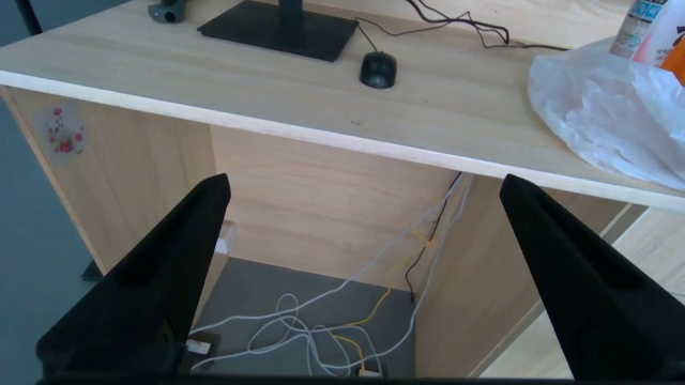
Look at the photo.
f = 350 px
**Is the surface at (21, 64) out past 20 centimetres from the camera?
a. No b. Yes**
b

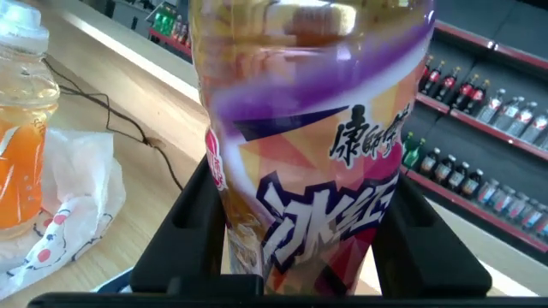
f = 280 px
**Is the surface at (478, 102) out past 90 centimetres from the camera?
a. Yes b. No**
a

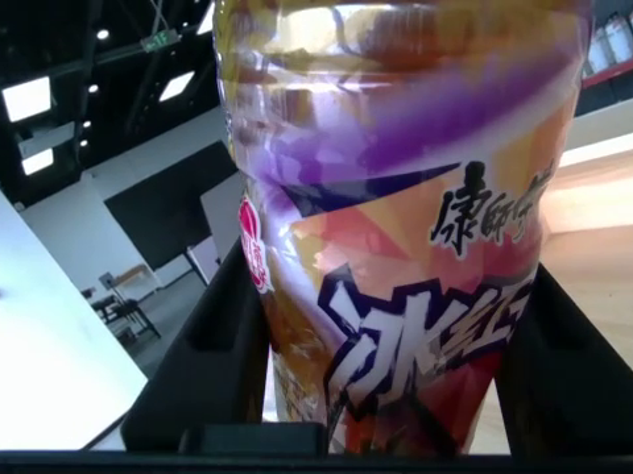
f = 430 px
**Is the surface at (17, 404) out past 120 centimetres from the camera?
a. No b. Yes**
b

